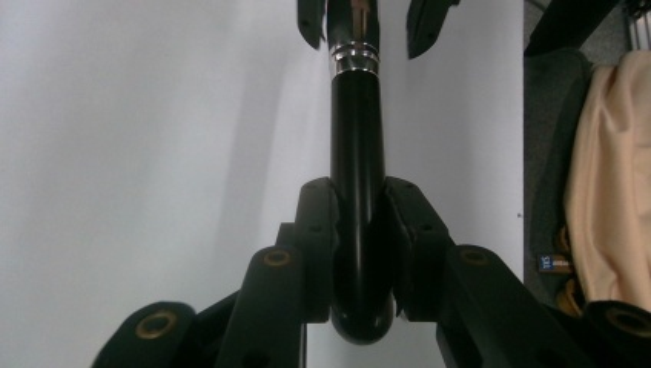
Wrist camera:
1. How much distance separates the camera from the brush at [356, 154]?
0.111 m.
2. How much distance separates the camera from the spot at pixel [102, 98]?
0.181 m.
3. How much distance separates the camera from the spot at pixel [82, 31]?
0.191 m.
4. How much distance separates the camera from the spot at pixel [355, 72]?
0.126 m.
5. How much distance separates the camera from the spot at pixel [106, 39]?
0.191 m.
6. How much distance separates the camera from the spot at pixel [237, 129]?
0.183 m.
